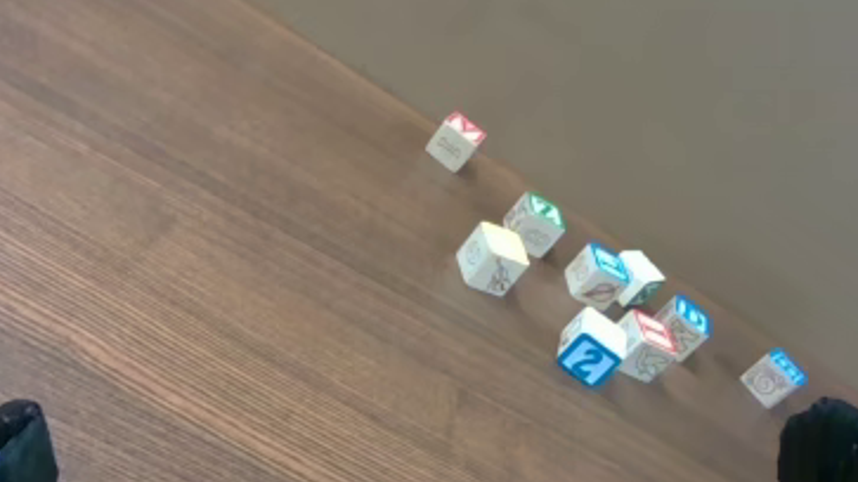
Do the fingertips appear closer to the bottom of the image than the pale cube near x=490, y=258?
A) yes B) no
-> A
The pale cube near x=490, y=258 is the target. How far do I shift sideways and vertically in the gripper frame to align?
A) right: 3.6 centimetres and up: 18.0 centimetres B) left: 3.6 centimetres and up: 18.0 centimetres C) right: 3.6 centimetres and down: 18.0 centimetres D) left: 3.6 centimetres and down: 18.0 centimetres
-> C
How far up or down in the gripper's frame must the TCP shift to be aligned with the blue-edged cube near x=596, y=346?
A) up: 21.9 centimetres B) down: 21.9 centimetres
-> B
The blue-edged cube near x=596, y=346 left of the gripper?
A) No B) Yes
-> A
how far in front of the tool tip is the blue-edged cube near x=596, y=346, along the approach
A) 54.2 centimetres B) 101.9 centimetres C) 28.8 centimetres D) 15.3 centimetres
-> C
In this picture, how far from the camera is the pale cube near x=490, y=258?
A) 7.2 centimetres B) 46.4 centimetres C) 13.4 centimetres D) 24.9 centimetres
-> B
